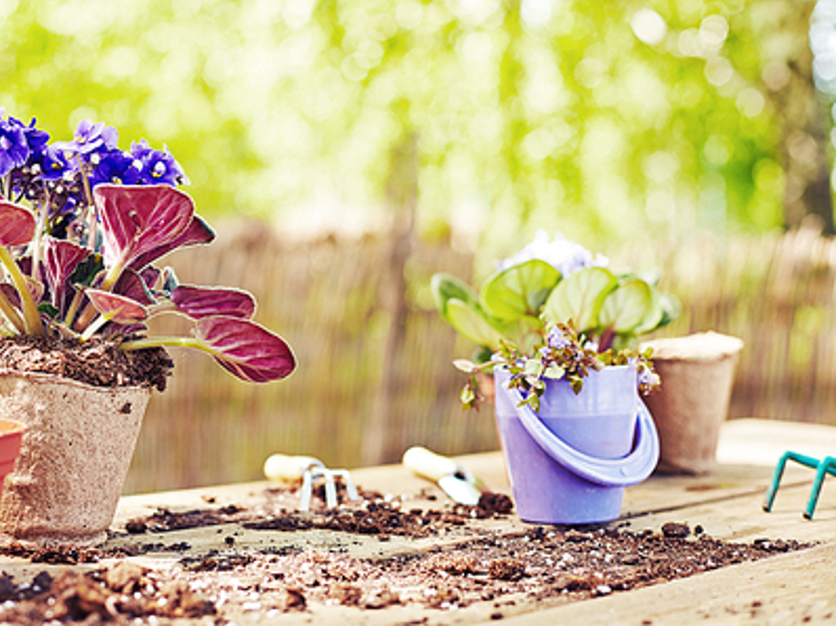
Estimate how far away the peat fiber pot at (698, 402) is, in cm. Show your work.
Edges: (694, 333), (694, 474)
True size ≈ 10.4 cm
Size in the image = 474 - 333 = 141 px
Focal length ≈ 2030 px
Distance = focal length · true size / size in the image = 2030 · 10.4 / 141 = 149.7 cm
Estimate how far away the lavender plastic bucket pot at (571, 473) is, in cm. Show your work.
Edges: (500, 445), (659, 445)
True size ≈ 10.2 cm
Size in the image = 659 - 500 = 159 px
Distance = focal length · true size / size in the image = 2030 · 10.2 / 159 = 130.2 cm
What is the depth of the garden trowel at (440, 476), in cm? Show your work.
Edges: (406, 449), (479, 498)
True size ≈ 6.2 cm
Size in the image = √((479 - 406)² + (498 - 449)²) = 88 px
Distance = focal length · true size / size in the image = 2030 · 6.2 / 88 = 143.0 cm
